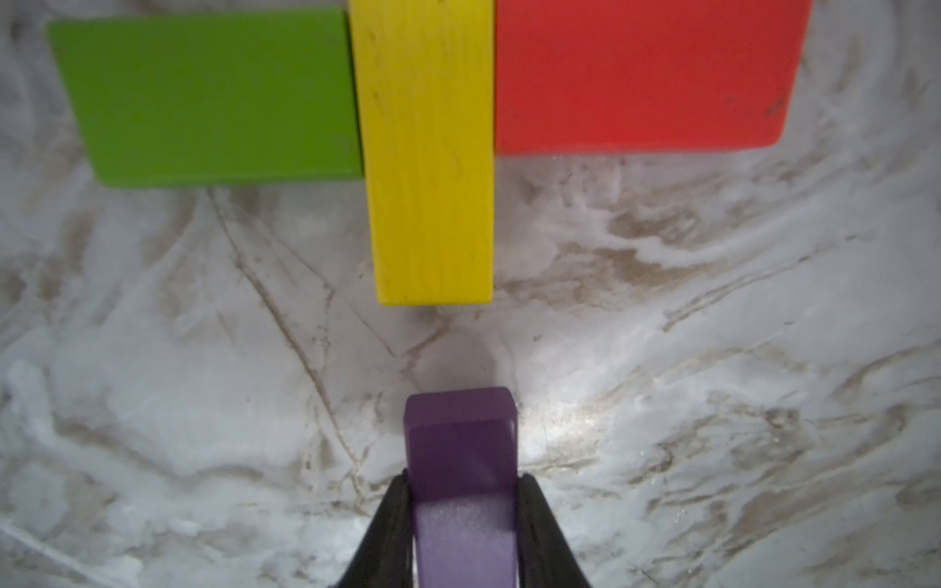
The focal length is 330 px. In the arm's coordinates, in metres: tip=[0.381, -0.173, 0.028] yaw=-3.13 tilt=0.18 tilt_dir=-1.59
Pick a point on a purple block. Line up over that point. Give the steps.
Purple block: pixel (458, 432)
Where the gripper would land: (464, 491)
Offset right in the picture ≈ -0.002 m
Offset up in the picture ≈ 0.022 m
Picture right, in the arm's axes = (cos(yaw), sin(yaw)) = (cos(-3.13), sin(-3.13)) = (-1.000, -0.012)
Picture up, in the arm's axes = (-sin(yaw), cos(yaw)) = (0.012, -1.000)
Move = offset right × picture right + offset up × picture up = -0.002 × (-1.000, -0.012) + 0.022 × (0.012, -1.000) = (0.002, -0.022) m
Goal = tip + move = (0.381, -0.173) + (0.002, -0.022) = (0.383, -0.195) m
Distance to move = √(0.002² + (-0.022)²) = 0.022 m
Lined up before the move (within 0.02 m)? 0.022 ≥ 0.02, so no
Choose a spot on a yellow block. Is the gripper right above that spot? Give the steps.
Yellow block: pixel (430, 152)
Where the gripper would land: (464, 491)
Offset right in the picture ≈ -0.007 m
Offset up in the picture ≈ 0.084 m
Picture right, in the arm's axes = (cos(yaw), sin(yaw)) = (cos(-3.13), sin(-3.13)) = (-1.000, -0.012)
Picture up, in the arm's axes = (-sin(yaw), cos(yaw)) = (0.012, -1.000)
Move = offset right × picture right + offset up × picture up = -0.007 × (-1.000, -0.012) + 0.084 × (0.012, -1.000) = (0.008, -0.084) m
Goal = tip + move = (0.381, -0.173) + (0.008, -0.084) = (0.389, -0.257) m
Distance to move = √(0.008² + (-0.084)²) = 0.084 m
Lined up (within 0.02 m)? 0.084 ≥ 0.02, so no
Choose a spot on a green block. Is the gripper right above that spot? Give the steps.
Green block: pixel (213, 97)
Where the gripper would land: (464, 491)
Offset right in the picture ≈ -0.052 m
Offset up in the picture ≈ 0.095 m
Picture right, in the arm's axes = (cos(yaw), sin(yaw)) = (cos(-3.13), sin(-3.13)) = (-1.000, -0.012)
Picture up, in the arm's axes = (-sin(yaw), cos(yaw)) = (0.012, -1.000)
Move = offset right × picture right + offset up × picture up = -0.052 × (-1.000, -0.012) + 0.095 × (0.012, -1.000) = (0.053, -0.094) m
Goal = tip + move = (0.381, -0.173) + (0.053, -0.094) = (0.434, -0.267) m
Distance to move = √(0.053² + (-0.094)²) = 0.108 m
Lined up (within 0.02 m)? 0.108 ≥ 0.02, so no
